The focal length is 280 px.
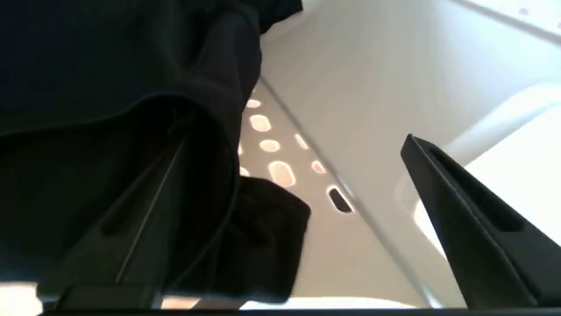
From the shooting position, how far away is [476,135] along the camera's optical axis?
0.176 m

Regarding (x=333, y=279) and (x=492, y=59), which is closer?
(x=333, y=279)

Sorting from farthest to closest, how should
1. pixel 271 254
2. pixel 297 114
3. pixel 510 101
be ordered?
pixel 297 114 → pixel 510 101 → pixel 271 254

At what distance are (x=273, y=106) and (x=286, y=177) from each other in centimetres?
9.0

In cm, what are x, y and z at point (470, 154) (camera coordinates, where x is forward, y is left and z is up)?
(17.3, -11.8, 0.2)

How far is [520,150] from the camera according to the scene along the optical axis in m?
0.163

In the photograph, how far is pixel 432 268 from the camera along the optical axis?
14.8 cm

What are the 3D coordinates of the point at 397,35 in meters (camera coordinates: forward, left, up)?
(0.247, -0.104, 0.107)

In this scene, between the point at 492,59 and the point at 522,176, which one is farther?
the point at 492,59

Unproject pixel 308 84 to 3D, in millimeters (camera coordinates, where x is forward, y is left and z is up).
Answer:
(271, -28, 69)

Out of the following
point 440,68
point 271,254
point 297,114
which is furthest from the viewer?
point 297,114

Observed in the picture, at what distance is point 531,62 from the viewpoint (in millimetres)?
170

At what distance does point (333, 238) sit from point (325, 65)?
0.180 m

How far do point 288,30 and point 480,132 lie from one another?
0.763 ft

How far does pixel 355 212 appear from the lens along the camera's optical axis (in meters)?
0.175

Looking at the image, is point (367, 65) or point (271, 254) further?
point (367, 65)

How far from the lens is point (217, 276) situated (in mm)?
147

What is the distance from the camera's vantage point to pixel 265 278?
0.450 feet

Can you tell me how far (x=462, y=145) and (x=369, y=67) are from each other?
0.359ft

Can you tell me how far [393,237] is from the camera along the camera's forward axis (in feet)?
0.533

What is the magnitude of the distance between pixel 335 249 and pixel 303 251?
1.8 cm

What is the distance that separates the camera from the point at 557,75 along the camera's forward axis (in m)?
0.160

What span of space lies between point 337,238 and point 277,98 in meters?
0.153
